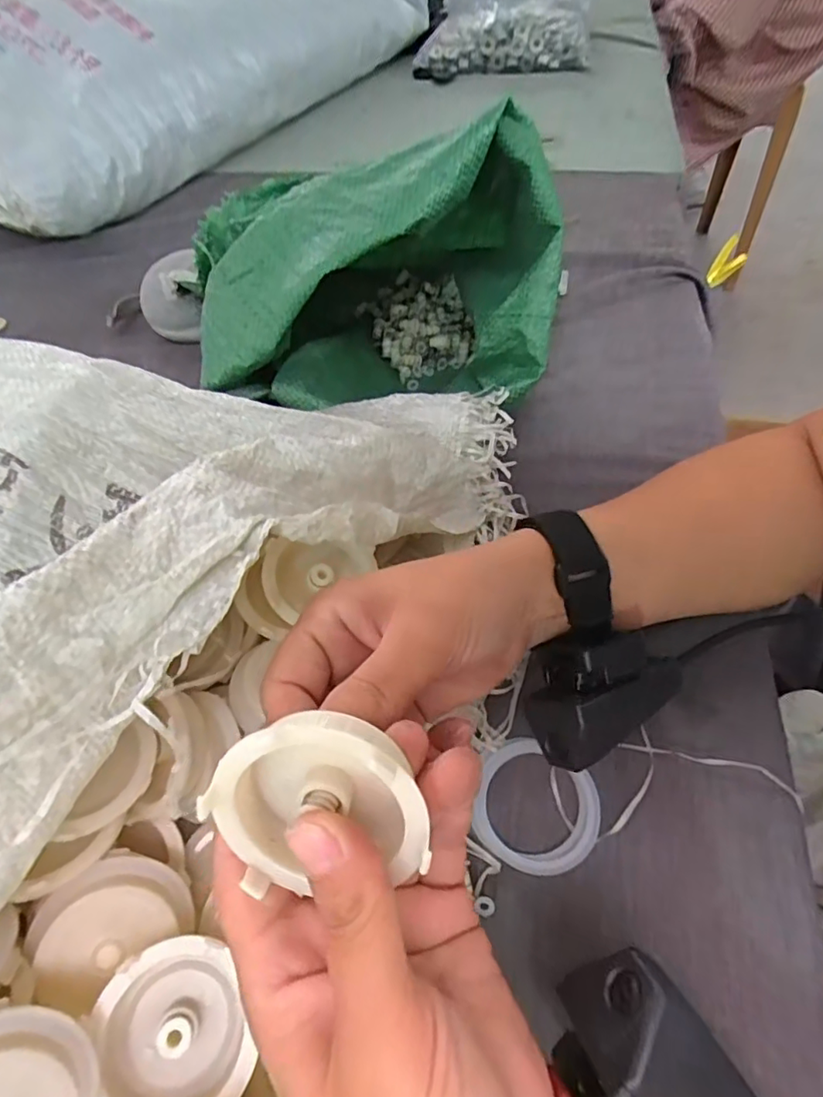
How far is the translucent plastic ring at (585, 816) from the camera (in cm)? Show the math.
Endpoints: (532, 738), (532, 876)
True size ≈ 6.5 cm
Size in pixels = 876 - 738 = 138 px
Focal length ≈ 550 px
Distance = focal length · true size / size in pixels = 550 · 6.5 / 138 = 25.9 cm
